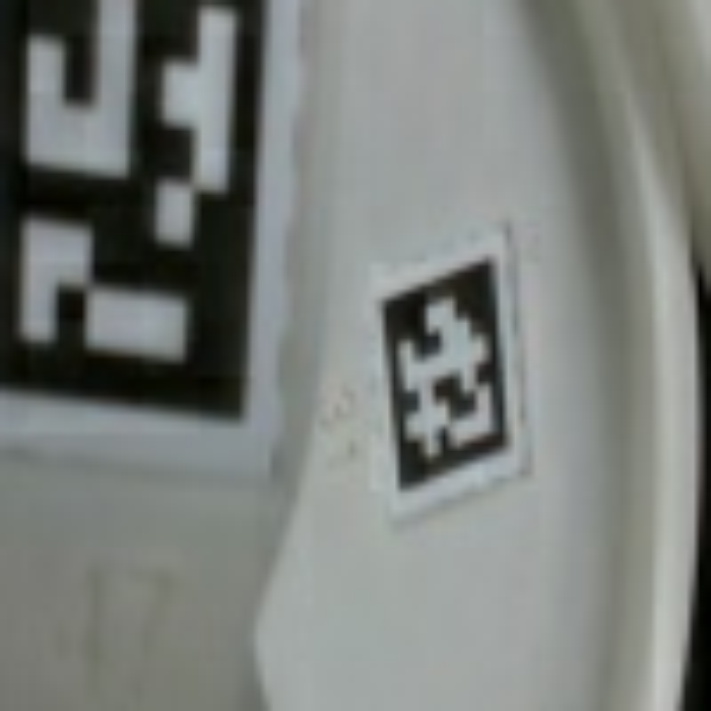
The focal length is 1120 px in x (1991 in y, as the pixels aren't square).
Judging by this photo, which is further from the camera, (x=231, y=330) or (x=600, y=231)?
(x=600, y=231)

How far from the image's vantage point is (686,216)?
0.634ft

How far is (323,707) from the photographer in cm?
20.3

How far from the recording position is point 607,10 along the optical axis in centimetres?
18.4

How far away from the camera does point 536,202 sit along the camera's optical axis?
0.199 metres

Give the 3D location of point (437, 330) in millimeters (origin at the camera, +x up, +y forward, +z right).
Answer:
(2, 200, 14)

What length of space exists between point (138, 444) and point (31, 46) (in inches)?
0.72

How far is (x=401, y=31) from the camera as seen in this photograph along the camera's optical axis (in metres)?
0.192

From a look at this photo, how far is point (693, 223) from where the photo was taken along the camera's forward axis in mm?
198

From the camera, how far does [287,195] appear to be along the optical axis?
0.273 feet

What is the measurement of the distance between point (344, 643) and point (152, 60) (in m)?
0.130

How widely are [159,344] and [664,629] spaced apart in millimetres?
139

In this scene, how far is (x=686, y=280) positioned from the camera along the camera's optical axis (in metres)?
0.193

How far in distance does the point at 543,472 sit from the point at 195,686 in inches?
5.05

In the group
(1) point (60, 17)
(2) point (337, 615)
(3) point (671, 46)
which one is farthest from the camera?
(2) point (337, 615)

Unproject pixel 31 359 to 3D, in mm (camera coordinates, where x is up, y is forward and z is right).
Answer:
(0, 81, -24)

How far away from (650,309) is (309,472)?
2.30 inches

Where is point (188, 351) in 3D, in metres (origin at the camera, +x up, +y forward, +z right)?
(0.000, 0.083, -0.012)

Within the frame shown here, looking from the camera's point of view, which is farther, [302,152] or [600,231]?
[600,231]

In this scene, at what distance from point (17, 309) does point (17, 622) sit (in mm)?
14

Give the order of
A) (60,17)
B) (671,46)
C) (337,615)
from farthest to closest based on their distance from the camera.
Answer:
(337,615), (671,46), (60,17)

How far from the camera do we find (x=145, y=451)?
0.275ft

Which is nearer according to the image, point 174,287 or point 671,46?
point 174,287
